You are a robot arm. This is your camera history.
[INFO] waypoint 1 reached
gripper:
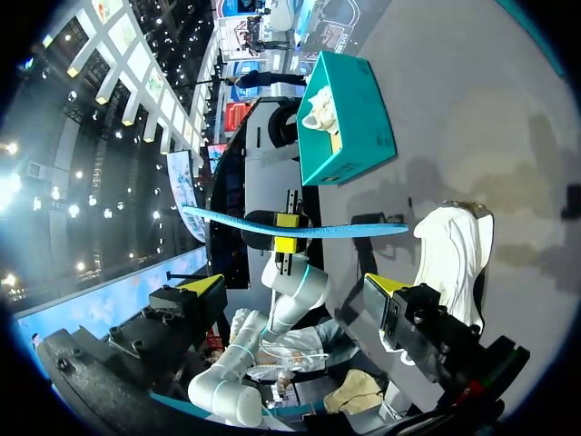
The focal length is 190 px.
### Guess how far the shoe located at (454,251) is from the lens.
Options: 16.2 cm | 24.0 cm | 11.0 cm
16.2 cm

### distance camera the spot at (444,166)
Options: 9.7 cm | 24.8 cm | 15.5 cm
24.8 cm

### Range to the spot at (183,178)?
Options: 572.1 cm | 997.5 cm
572.1 cm

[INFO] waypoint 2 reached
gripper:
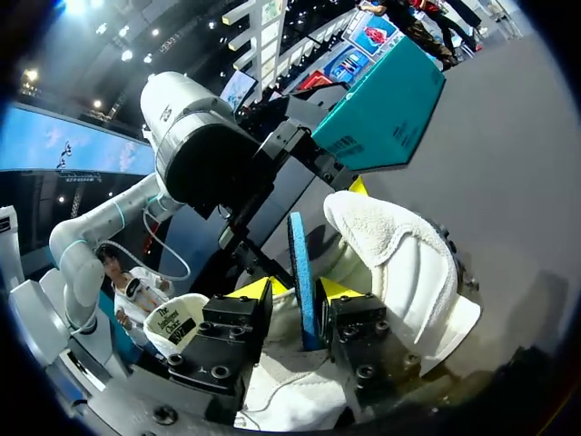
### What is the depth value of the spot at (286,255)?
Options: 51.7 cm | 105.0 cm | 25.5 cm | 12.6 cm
51.7 cm

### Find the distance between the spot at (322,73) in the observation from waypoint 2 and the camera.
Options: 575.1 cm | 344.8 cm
575.1 cm

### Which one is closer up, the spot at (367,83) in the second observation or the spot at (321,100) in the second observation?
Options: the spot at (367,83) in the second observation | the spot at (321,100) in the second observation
the spot at (367,83) in the second observation

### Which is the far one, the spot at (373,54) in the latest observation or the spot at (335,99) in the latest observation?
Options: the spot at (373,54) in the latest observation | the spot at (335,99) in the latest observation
the spot at (373,54) in the latest observation

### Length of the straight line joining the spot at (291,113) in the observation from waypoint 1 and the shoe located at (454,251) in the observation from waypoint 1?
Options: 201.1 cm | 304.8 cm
304.8 cm

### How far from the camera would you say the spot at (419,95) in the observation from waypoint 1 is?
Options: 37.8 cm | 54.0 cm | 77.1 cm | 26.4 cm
26.4 cm

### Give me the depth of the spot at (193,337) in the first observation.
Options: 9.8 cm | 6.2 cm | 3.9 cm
6.2 cm

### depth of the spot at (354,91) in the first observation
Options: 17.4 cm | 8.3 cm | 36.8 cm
36.8 cm

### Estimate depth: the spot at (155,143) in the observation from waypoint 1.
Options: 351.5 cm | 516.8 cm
516.8 cm

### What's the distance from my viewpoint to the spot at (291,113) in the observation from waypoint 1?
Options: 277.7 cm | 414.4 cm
277.7 cm

